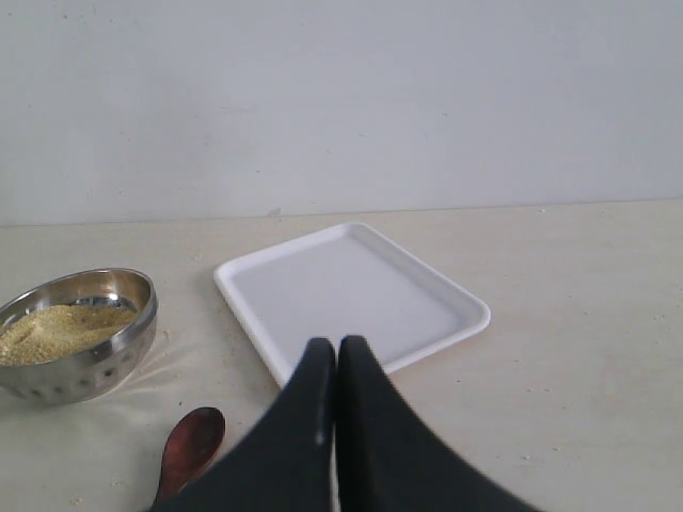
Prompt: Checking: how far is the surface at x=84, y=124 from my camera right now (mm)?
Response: 707mm.

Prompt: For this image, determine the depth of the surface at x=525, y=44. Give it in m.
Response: Maybe 0.570m.

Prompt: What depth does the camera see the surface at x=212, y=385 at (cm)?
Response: It's about 43.1cm away.

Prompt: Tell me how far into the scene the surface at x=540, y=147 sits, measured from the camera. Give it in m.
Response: Close to 0.623m.

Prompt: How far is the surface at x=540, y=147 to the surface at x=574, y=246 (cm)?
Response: Around 13.0cm, point to point.

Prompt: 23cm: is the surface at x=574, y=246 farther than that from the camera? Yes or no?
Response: yes

